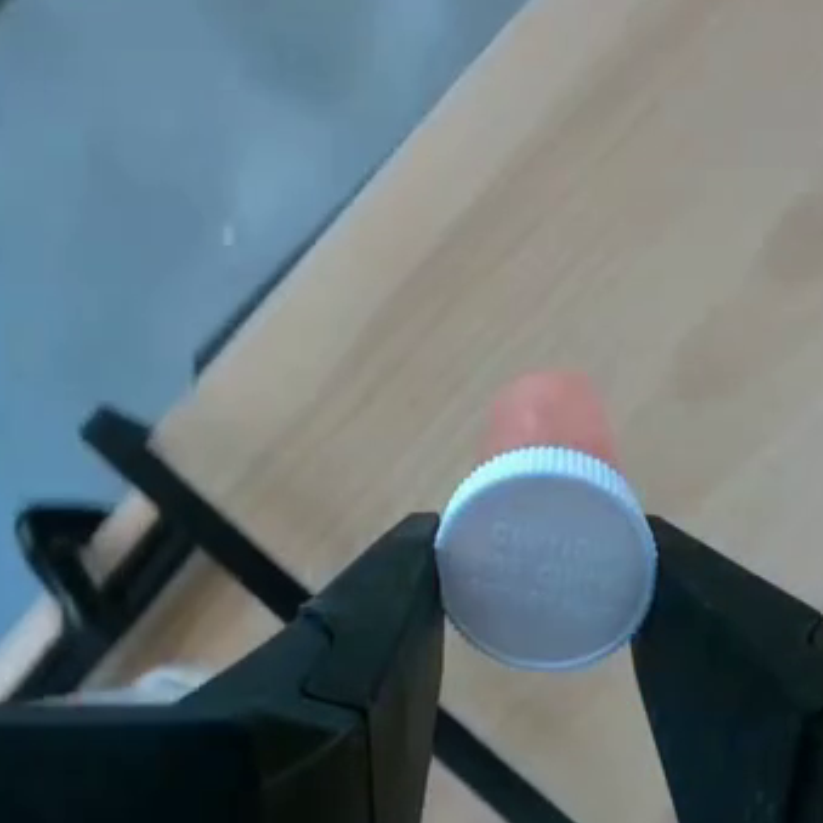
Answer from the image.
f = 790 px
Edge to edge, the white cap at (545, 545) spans 26 mm.
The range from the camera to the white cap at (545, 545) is 92 mm.
